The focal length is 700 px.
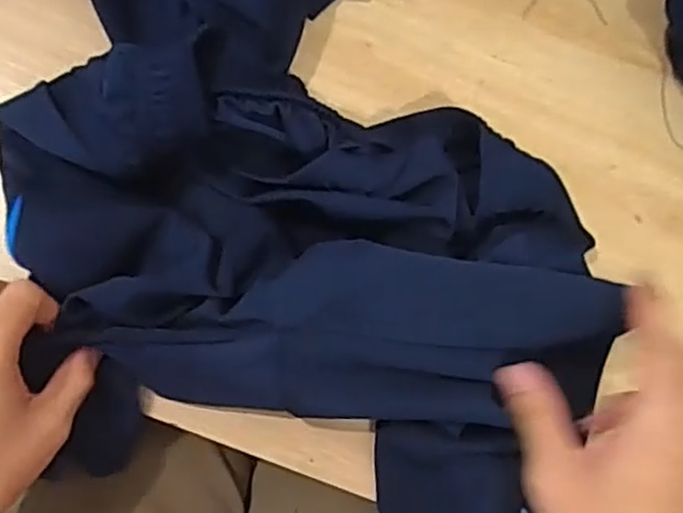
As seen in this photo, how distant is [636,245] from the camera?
0.525m

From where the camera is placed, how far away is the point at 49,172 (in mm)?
441

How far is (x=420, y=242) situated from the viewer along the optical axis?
0.447m

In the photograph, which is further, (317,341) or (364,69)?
(364,69)

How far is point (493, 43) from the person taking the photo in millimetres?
522

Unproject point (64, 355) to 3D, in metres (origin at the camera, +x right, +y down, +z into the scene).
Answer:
(-0.165, 0.059, 0.407)

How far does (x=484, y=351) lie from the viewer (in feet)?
1.387

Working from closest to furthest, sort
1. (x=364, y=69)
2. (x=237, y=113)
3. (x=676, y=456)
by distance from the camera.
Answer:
(x=676, y=456), (x=237, y=113), (x=364, y=69)

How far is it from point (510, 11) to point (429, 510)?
356 mm

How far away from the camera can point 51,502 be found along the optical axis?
1.385 ft

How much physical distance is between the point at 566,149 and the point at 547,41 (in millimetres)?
79

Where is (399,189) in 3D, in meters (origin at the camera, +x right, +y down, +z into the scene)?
(0.034, -0.039, 0.432)

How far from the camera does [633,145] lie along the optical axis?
536 millimetres

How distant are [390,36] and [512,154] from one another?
12.9 cm

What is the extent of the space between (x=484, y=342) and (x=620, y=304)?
0.080 metres

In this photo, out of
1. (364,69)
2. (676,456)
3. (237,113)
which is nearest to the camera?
(676,456)

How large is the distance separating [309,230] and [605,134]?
23.2cm

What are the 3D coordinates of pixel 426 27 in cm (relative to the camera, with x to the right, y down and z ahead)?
(5.9, -16.0, 51.6)

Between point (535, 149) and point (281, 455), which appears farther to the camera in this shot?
point (535, 149)

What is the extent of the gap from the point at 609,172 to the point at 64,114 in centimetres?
37.8

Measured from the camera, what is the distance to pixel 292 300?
1.352 feet

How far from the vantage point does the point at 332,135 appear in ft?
1.450
